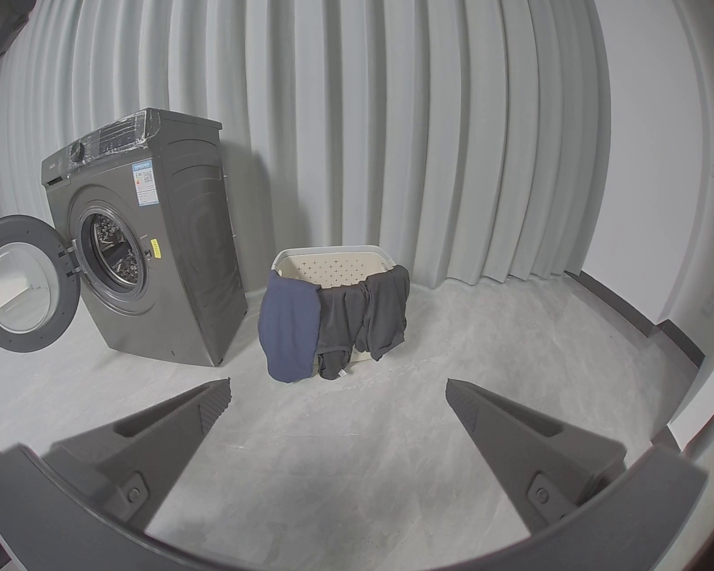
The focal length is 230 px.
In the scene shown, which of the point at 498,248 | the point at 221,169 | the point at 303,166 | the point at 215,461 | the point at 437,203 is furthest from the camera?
the point at 498,248

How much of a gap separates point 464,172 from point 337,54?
801 mm

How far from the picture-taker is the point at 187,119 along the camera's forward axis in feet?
1.513

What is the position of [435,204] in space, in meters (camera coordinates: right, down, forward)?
(0.385, -0.384, 1.063)

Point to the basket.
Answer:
[336, 267]

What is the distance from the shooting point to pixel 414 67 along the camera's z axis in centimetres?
71.1

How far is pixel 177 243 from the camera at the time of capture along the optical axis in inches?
19.90

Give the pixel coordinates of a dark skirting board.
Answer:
[625, 306]

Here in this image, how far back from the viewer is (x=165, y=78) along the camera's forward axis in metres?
0.602

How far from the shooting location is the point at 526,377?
0.746 m

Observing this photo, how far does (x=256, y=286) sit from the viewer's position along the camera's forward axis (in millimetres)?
1179

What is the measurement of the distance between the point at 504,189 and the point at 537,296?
66.3 centimetres

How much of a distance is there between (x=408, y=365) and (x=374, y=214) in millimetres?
670

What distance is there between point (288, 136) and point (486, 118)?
0.930 meters

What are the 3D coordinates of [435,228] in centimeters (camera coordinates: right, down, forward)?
(39.2, -27.7, 111.6)

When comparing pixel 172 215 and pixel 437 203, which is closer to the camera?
pixel 172 215

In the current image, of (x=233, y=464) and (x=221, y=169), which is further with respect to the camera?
(x=221, y=169)

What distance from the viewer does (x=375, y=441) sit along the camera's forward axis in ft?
1.902

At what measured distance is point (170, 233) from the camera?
0.475 metres
